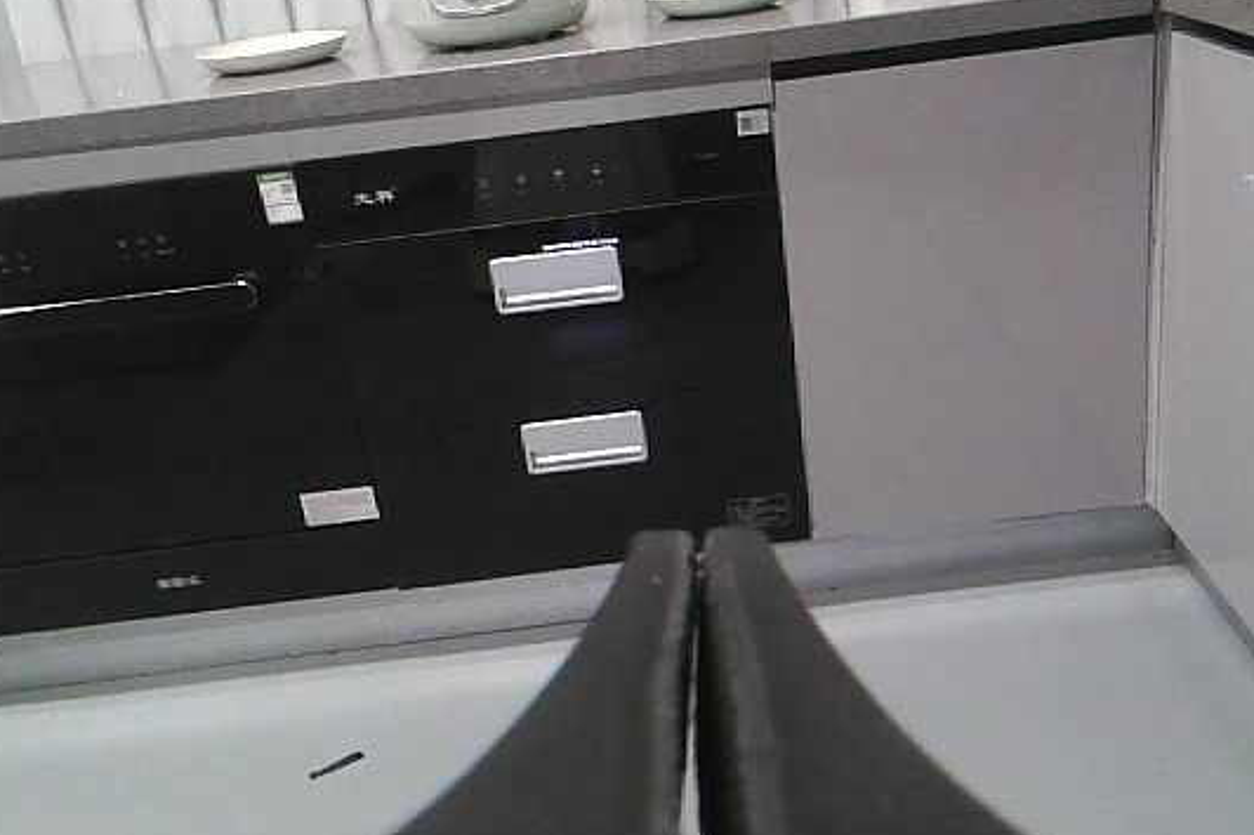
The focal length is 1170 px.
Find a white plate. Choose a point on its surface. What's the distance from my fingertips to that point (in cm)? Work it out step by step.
Where the fingertips would meet: at (697, 618), depth ≈ 12.0 cm
White plate: at (272, 53), depth ≈ 151.4 cm
Ahead = object depth - fingertip depth = 151.4 - 12.0 = 139.4 cm
Right of the fingertips ≈ -54.6 cm
Down from the fingertips ≈ -38.3 cm
Straight-line distance = √(ahead² + right² + down²) = √(139.4² + (-54.6)² + (-38.3)²) = 154.5 cm
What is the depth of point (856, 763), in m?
0.077
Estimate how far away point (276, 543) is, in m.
1.648
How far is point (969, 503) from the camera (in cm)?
165.4
